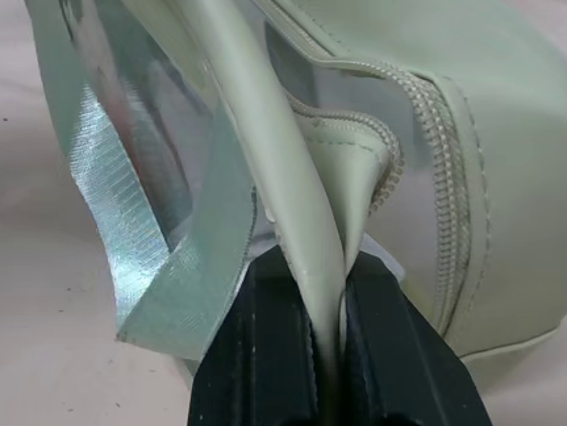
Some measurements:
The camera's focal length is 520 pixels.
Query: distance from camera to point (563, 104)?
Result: 9.4 cm
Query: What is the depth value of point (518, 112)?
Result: 9.3 cm
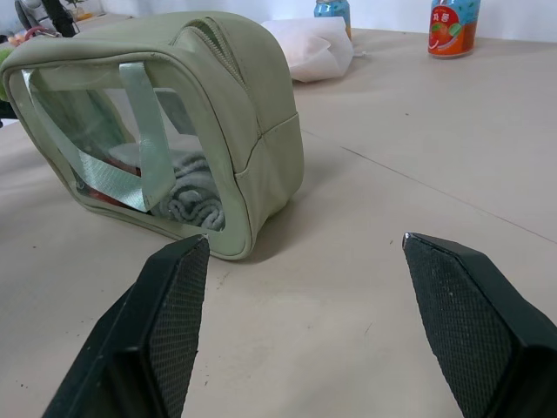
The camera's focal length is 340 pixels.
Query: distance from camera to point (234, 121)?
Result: 20.2 cm
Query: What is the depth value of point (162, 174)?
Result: 24.1 cm
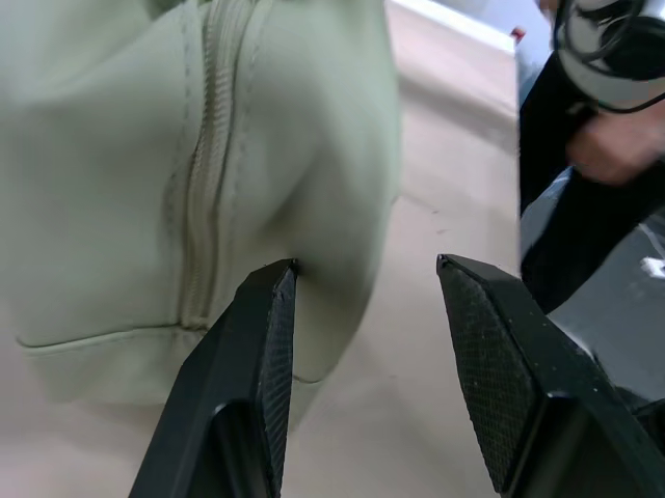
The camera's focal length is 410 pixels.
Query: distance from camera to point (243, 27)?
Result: 7.6 cm
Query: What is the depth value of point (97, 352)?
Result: 10.5 cm
